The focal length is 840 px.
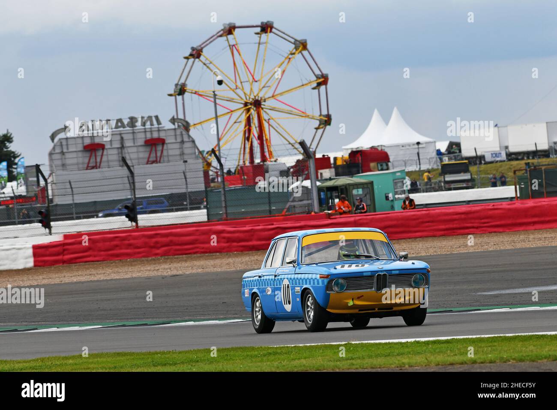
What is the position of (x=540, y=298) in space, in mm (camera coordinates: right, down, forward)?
(3448, 1227, 11039)

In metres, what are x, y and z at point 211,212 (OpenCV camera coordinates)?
(-2.23, 0.25, 27.95)

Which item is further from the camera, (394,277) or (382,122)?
(382,122)

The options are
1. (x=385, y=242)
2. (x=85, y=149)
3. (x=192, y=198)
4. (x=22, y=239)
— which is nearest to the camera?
(x=385, y=242)

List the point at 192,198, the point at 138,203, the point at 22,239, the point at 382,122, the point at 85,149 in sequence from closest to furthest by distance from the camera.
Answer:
the point at 22,239, the point at 192,198, the point at 138,203, the point at 85,149, the point at 382,122

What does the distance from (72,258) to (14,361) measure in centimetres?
1380

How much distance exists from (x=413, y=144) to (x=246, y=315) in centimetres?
5153

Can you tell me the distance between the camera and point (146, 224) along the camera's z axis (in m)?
30.9

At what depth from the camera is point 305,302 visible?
357 inches

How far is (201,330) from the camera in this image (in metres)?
10.7

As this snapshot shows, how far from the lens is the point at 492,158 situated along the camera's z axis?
59938 mm

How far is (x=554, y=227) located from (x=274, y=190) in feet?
33.0

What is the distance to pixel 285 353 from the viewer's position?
697cm

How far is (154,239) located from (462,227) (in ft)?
26.5

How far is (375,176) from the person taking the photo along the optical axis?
36312mm

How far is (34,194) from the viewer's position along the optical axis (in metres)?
31.1

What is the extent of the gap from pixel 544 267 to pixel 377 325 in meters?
5.83

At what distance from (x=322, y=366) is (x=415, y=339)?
1.98 metres

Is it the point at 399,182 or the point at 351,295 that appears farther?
the point at 399,182

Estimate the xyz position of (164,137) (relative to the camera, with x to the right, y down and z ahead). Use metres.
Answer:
(-8.04, -4.78, 59.09)

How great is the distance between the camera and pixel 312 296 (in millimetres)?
8812

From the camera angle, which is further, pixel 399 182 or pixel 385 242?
pixel 399 182
